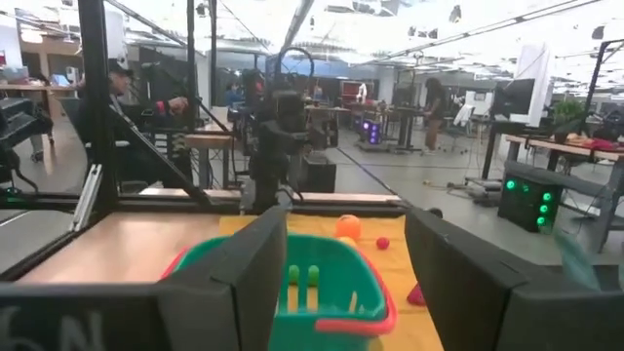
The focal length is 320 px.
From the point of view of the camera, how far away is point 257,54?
4.318m

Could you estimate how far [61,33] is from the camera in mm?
4134

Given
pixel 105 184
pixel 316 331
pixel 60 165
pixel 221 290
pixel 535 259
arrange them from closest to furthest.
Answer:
pixel 221 290 < pixel 316 331 < pixel 105 184 < pixel 535 259 < pixel 60 165

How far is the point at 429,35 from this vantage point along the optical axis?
4628mm

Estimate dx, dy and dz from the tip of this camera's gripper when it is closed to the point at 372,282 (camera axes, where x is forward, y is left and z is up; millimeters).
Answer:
(253, -60, -103)

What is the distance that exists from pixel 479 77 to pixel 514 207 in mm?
2198

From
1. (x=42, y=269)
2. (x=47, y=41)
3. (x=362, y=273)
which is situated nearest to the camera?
(x=362, y=273)

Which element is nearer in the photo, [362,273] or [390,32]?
[362,273]

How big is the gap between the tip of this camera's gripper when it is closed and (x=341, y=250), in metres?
0.330

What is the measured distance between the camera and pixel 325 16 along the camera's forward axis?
455.6 cm

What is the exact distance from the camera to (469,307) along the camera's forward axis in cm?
7.2

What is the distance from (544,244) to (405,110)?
2653 millimetres

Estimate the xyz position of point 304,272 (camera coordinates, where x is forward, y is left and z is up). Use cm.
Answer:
(42.8, 0.9, -13.0)

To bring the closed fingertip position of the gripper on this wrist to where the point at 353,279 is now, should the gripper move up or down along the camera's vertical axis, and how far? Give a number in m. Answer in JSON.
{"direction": "down", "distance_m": 0.114}

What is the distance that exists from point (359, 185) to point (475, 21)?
2.989m

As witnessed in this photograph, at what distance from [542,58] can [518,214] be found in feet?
6.433

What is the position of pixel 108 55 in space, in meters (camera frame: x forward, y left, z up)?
(0.671, 0.431, 0.256)

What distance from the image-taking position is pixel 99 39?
24.85 inches

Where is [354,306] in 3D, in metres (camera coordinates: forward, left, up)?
(0.394, -0.053, -0.163)

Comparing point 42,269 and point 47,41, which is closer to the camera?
point 42,269

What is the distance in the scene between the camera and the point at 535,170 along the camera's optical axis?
343.7 centimetres

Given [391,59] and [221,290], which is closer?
[221,290]

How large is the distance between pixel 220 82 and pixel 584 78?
4288mm

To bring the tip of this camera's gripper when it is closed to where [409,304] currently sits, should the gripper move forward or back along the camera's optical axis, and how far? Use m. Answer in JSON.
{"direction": "forward", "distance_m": 0.362}

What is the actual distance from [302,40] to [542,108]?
3.242 metres

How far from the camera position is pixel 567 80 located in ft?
12.537

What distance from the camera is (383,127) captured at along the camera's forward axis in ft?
16.240
